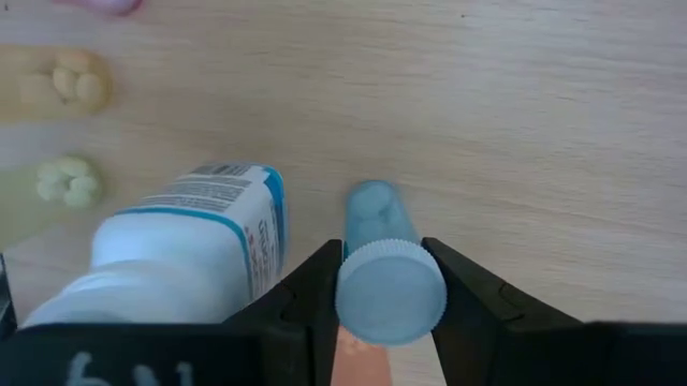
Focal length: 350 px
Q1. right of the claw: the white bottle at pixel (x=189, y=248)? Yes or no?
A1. No.

